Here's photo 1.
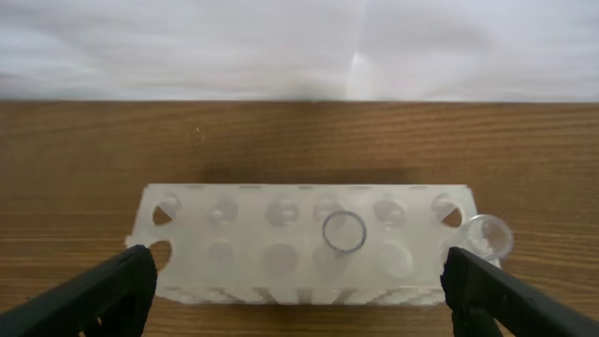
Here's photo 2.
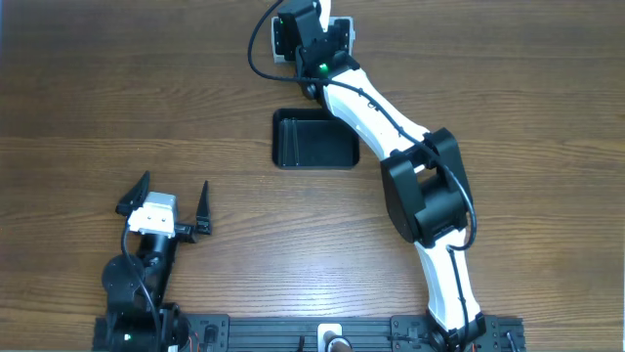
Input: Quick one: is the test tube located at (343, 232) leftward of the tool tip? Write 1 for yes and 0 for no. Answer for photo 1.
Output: 0
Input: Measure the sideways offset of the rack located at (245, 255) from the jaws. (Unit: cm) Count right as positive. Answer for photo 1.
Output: -3.0
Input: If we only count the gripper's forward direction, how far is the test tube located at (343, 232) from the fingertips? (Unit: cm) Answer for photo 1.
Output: 5.0
